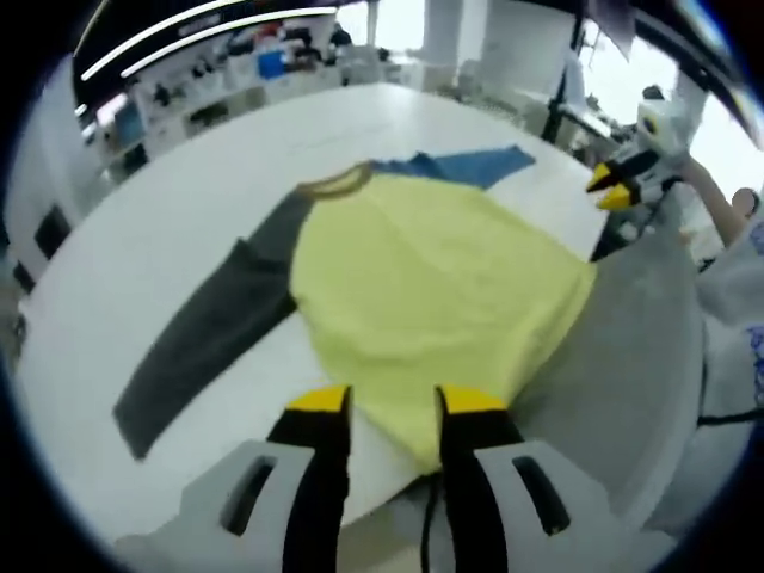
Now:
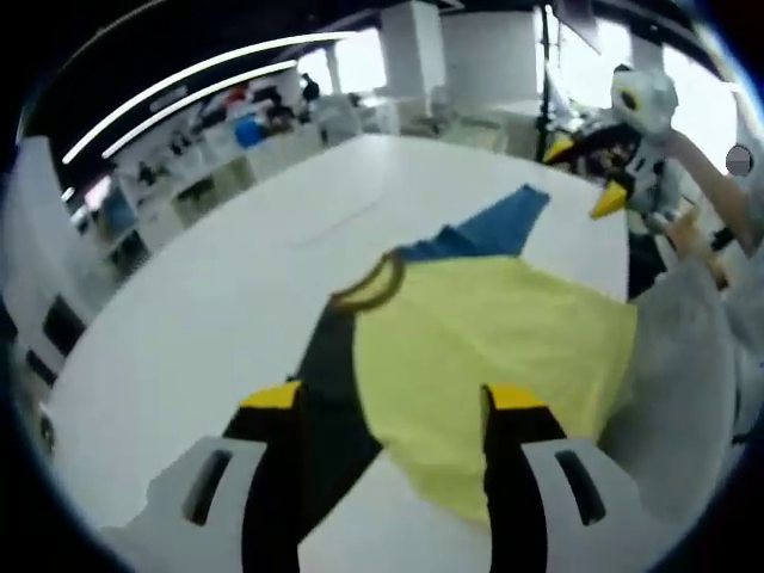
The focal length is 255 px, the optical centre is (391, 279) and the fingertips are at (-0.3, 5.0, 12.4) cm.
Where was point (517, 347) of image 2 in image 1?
[459, 260]
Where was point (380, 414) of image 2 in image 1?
[306, 280]
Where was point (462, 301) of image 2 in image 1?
[415, 208]
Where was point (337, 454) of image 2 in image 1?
[255, 308]
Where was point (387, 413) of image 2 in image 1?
[314, 281]
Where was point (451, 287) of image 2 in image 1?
[411, 197]
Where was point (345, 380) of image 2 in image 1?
[284, 247]
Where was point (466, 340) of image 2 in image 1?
[411, 242]
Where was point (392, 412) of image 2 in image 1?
[319, 282]
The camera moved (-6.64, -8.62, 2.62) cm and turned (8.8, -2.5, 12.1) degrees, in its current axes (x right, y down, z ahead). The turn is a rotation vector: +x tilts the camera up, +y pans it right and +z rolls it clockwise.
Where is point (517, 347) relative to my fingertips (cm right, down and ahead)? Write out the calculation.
Same point in image 1: (459, 260)
Lens distortion: too large to triangulate
Estimated depth ≈ 28.2 cm
Right of the camera ≈ 15.8 cm
Down from the camera ≈ 8.6 cm
From the fingertips = (right, down, depth) - fingertips = (15.8, 8.6, 28.2) - (-0.3, 5.0, 12.4) = (16.1, 3.6, 15.8) cm
Between the fingers? no
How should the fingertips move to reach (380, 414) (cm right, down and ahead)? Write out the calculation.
Same point in image 1: (306, 280)
Lens distortion: too large to triangulate
Estimated depth ≈ 24.7 cm
Right of the camera ≈ -1.2 cm
Down from the camera ≈ 14.7 cm
From the fingertips = (right, down, depth) - fingertips = (-1.2, 14.7, 24.7) - (-0.3, 5.0, 12.4) = (-0.9, 9.7, 12.3) cm
Between the fingers? no
